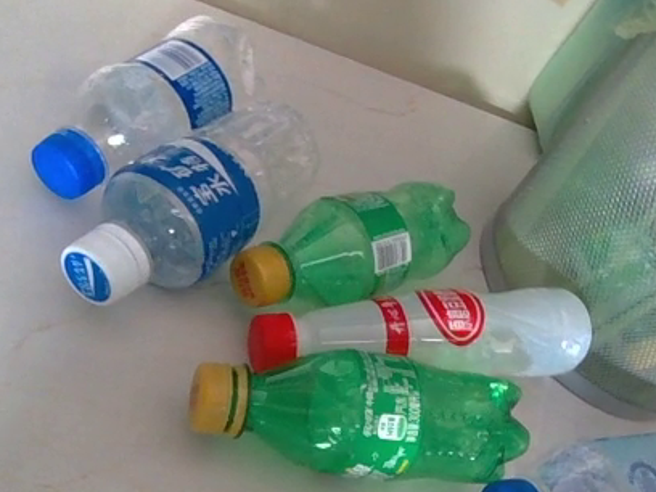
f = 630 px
Which way would a fan aimed from the white bottle @ column 145, row 102 at the red cap @ column 274, row 330 push the air, right or left as seen by the camera?
right
If I tell a helper to swap the white bottle @ column 145, row 102 with the red cap @ column 274, row 330, in which direction would they carry the white bottle @ column 145, row 102 across the image, left or right?
right
Measured horizontally, which side edge of the photo is a longer distance from the blue-labelled bottle @ column 184, row 206: left or right?
right
